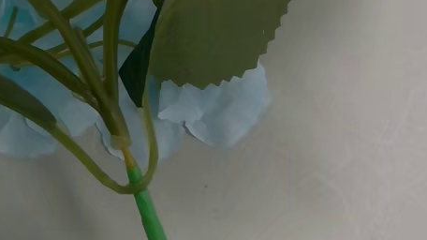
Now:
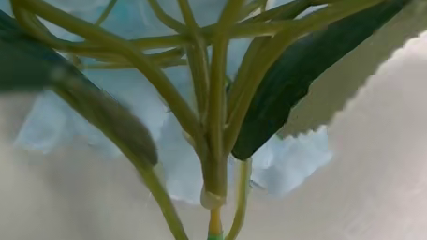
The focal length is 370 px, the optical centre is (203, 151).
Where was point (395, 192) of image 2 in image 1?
[372, 141]
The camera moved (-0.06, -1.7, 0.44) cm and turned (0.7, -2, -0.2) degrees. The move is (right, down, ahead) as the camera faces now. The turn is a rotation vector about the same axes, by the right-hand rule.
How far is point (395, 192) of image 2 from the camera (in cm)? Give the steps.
In image 1: (372, 141)
Lens distortion: small
Corrected for the turn = (372, 141) rotated by (-0.7, 2, 0.2) degrees = (388, 146)
Parallax in y = 146 - 192 = -46 px
Pixels from centre = 146 - 151 = -5 px
Depth = (focal length * move down - pixels from centre * move ahead) / parallax = (370 * (-1.7) - (-5) * 0.44) / (-46) = (-629 - (-2.2)) / (-46) = -626.8 / (-46) = 13.6 cm
